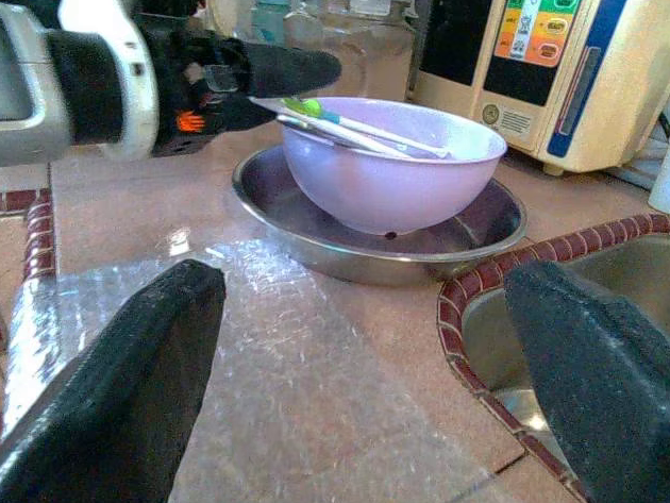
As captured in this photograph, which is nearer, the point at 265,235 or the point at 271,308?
the point at 271,308

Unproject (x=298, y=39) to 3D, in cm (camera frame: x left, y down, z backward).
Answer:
(3.8, -21.9, -43.8)

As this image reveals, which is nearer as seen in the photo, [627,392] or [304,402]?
[627,392]

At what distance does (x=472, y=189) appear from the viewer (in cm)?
24.1

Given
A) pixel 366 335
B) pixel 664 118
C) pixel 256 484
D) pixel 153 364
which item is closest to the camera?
pixel 153 364

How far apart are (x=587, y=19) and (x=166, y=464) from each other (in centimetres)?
41.0

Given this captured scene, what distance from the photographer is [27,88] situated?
0.156m

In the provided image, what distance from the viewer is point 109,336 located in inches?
2.54

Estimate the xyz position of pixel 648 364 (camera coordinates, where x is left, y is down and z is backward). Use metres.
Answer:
(-0.046, 0.016, -0.062)

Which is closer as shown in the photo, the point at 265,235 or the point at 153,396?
the point at 153,396

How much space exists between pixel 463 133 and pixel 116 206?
246 mm

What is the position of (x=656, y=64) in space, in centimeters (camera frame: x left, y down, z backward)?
(-26.2, -15.2, -34.5)

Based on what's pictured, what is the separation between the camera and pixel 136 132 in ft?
0.601

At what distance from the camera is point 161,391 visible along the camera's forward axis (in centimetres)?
6.6

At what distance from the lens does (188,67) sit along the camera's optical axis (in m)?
0.190

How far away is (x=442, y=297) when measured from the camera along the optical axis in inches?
9.07

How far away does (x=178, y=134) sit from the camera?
0.194m

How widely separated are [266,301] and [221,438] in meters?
0.076

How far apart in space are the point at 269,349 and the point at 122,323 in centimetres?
12.0

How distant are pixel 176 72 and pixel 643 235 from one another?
1.205ft

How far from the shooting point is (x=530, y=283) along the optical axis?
8.9 centimetres

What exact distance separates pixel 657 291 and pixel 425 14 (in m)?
0.363

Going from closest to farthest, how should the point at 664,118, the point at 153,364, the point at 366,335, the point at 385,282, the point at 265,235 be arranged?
the point at 153,364
the point at 366,335
the point at 385,282
the point at 265,235
the point at 664,118
